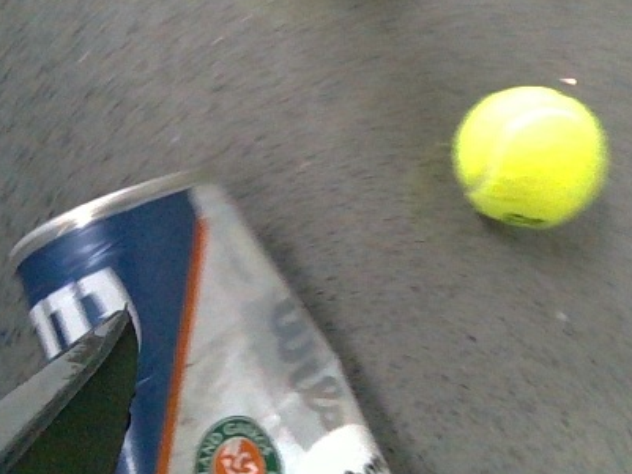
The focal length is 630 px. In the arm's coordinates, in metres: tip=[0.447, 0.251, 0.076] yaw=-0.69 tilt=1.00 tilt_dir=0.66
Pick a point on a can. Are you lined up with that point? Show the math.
Can: at (252, 462)
Spot straight below the gripper: (246, 403)
Offset right in the image: about 0.003 m
Offset up in the image: about -0.017 m
Image right, in the arm's axes = (cos(yaw), sin(yaw)) = (cos(-0.69), sin(-0.69)) = (0.771, -0.637)
Image up, in the arm's axes = (-sin(yaw), cos(yaw)) = (0.637, 0.771)
Move = offset right * image right + offset up * image up = 0.003 * (0.771, -0.637) + (-0.017) * (0.637, 0.771) = (-0.009, -0.015) m
Goal = tip + move = (0.447, 0.251) + (-0.009, -0.015) = (0.438, 0.236) m
Length of the move = sqrt((-0.009)^2 + (-0.015)^2) = 0.017 m
Lined up (within 0.02 m)? 0.017 < 0.02, so yes
